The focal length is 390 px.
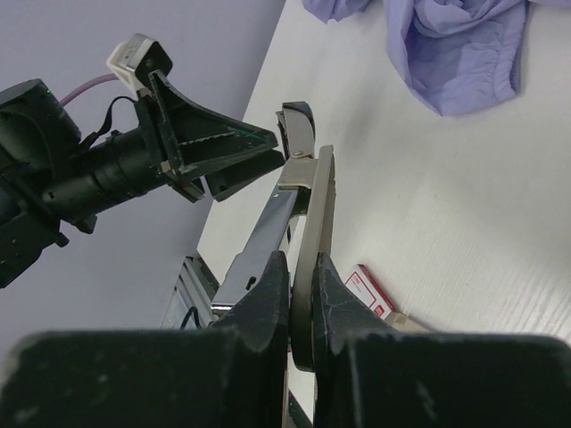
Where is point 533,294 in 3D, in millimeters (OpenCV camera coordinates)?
(179, 58, 267)

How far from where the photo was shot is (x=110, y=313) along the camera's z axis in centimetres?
80.8

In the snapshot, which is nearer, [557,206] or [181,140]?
[557,206]

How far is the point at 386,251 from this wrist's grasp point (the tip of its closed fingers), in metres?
0.257

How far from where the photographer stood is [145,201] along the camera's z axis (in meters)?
0.759

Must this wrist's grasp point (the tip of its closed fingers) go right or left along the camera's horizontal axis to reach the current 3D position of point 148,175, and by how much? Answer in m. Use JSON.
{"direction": "left", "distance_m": 0.125}

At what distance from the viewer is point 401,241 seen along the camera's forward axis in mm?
374

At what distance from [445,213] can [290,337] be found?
308 mm

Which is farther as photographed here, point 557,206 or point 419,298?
point 419,298

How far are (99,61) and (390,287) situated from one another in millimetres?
579

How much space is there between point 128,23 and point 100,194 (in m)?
0.425

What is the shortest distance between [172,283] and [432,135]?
658mm

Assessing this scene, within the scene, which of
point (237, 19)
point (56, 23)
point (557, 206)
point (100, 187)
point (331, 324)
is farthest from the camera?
point (237, 19)

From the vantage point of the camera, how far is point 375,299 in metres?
0.371

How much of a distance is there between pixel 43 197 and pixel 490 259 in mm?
373

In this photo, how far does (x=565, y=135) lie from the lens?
0.271 metres

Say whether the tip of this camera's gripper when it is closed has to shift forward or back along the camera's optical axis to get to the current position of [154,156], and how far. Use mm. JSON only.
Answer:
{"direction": "forward", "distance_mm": 170}

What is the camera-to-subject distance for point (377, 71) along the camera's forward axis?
0.454 meters

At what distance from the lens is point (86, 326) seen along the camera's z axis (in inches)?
31.24

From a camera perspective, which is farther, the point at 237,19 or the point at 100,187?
the point at 237,19

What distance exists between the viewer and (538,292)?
0.265 meters

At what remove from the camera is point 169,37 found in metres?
0.673

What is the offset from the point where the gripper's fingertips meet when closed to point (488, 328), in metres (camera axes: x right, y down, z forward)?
(0.150, 0.072, 0.139)

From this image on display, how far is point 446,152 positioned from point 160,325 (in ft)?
2.422

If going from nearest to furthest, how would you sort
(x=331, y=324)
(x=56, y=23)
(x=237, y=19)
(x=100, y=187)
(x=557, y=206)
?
(x=331, y=324), (x=557, y=206), (x=100, y=187), (x=56, y=23), (x=237, y=19)

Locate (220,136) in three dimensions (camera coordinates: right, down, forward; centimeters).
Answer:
(-5.3, -6.4, 32.5)

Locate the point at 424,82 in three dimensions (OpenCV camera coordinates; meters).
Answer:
(0.136, -0.128, 0.369)
